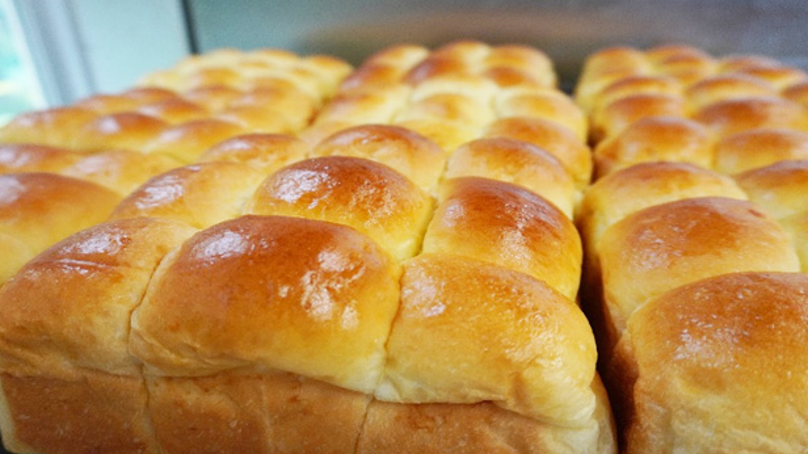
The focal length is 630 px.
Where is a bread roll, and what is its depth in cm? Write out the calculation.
Pixel: (685, 249)
Opposite edges: (604, 273), (779, 226)
Apparent span = √((779 − 604)² + (273 − 226)²) = 181 px
Actual span ≈ 5.8 cm
Depth = focal length × actual span / apparent span = 630 × 5.8 / 181 = 20.2 cm
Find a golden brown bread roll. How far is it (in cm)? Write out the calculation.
Pixel: (513, 360)
Opposite edges: (400, 305), (600, 399)
Apparent span = √((600 − 400)² + (399 − 305)²) = 221 px
Actual span ≈ 5.8 cm
Depth = focal length × actual span / apparent span = 630 × 5.8 / 221 = 16.5 cm
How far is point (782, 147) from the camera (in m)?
0.275
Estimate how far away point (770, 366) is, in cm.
15.6
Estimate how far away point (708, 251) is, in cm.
19.4
